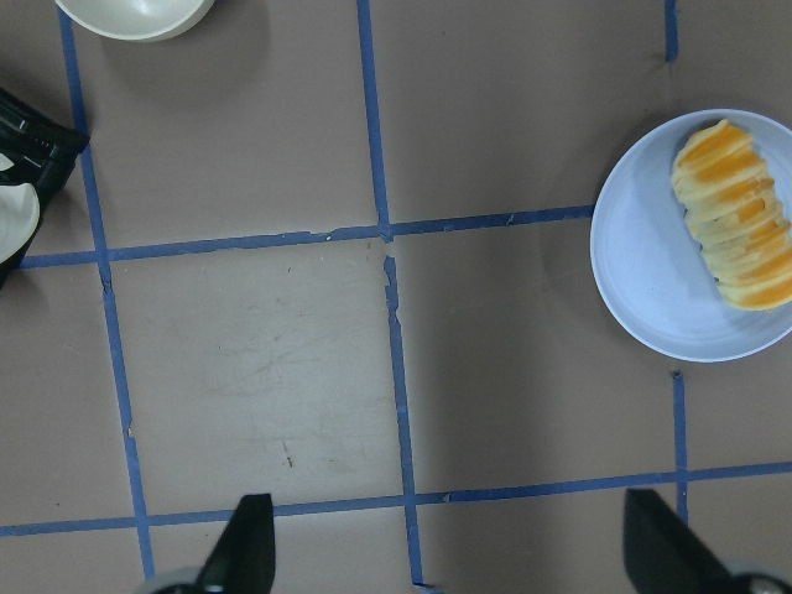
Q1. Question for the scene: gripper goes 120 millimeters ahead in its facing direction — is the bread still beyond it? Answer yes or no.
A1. Yes.

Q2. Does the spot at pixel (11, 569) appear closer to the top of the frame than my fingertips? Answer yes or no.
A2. No.

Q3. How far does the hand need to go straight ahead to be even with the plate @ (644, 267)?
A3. Approx. 328 millimeters.

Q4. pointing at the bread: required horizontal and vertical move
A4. 239 millimeters to the right, 91 millimeters up.

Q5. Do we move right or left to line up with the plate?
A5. Right.

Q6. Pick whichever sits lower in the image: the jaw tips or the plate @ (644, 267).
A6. The jaw tips.

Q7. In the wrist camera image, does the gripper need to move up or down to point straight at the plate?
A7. Up.

